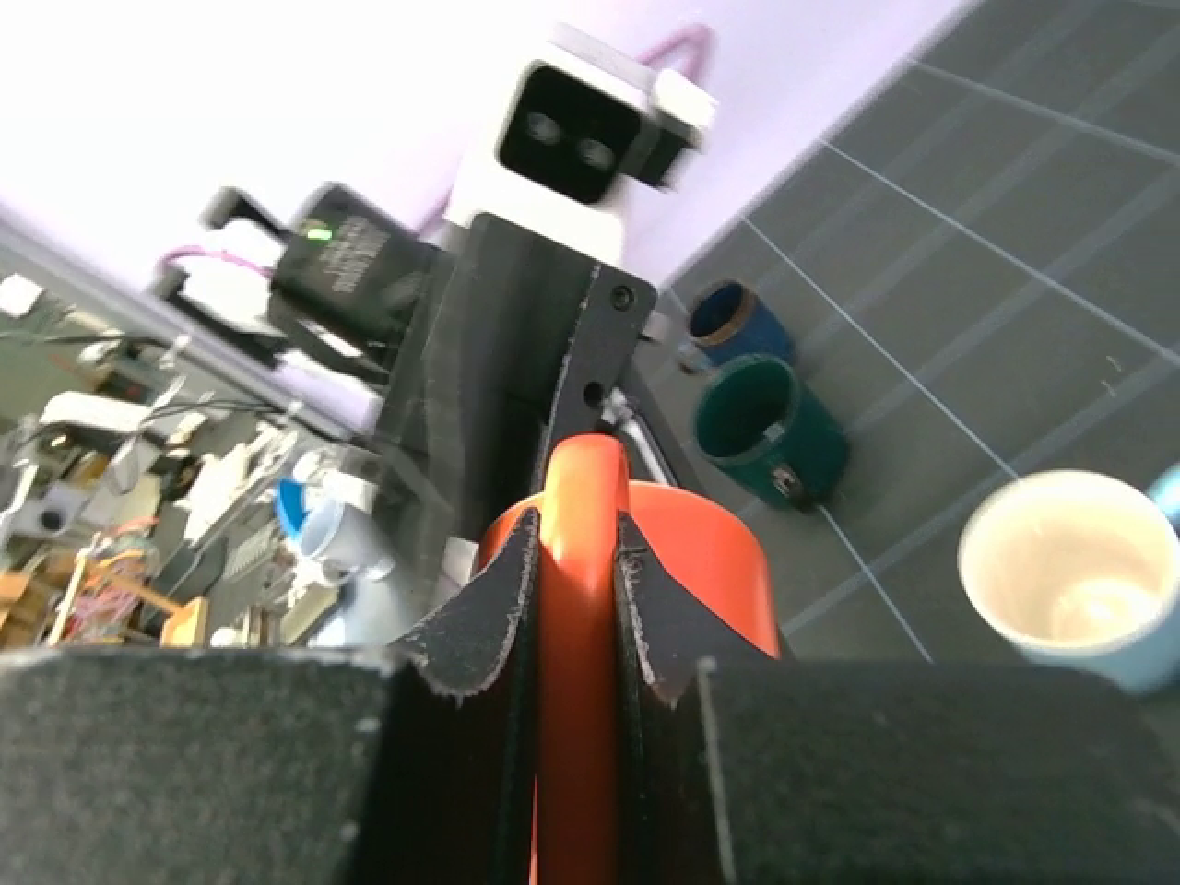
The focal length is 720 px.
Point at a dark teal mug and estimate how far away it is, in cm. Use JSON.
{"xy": [780, 443], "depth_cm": 48.2}
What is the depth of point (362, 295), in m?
0.276
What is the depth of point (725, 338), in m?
0.577
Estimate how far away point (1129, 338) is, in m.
0.440
